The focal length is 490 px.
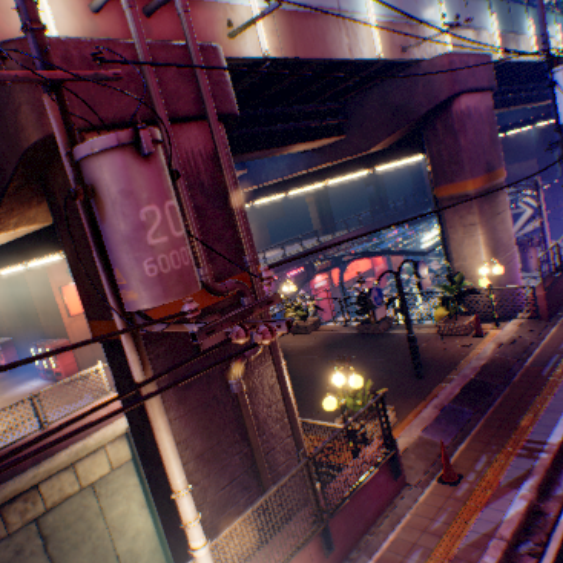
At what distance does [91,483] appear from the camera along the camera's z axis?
622 inches

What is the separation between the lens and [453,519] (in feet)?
29.3

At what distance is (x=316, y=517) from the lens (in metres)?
8.03

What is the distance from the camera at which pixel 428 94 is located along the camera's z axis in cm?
1702

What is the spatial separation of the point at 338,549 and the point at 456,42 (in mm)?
17993

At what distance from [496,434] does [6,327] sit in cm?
2901

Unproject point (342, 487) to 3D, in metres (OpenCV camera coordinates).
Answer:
(1.06, 3.71, 8.86)

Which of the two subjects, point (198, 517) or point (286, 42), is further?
point (286, 42)

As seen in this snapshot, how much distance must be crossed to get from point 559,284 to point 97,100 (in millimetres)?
16770

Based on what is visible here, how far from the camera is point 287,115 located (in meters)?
17.0

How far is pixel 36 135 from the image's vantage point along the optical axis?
6643mm

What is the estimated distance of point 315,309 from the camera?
950 inches

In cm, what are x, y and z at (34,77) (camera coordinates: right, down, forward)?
(-249, -204, 478)

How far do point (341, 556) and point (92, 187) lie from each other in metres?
7.41

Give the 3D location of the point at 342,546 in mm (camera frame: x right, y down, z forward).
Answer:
(1023, 4596, 8480)

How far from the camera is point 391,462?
380 inches

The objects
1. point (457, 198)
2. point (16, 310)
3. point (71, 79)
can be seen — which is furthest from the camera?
point (16, 310)

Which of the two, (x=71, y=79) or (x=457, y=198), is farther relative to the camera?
(x=457, y=198)

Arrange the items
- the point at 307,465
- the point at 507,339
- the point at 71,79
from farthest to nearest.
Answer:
the point at 507,339, the point at 307,465, the point at 71,79

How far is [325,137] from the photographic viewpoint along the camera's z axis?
18569 mm

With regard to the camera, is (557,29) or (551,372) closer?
(551,372)

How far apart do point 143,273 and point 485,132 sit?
1720 centimetres

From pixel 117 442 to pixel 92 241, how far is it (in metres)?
13.5
